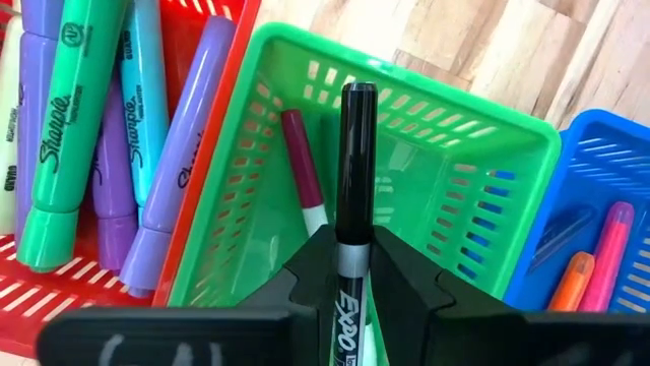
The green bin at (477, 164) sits 14.7 centimeters from the camera.
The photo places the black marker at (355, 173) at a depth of 9.5 centimeters.
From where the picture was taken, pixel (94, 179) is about 13.8 centimeters away.
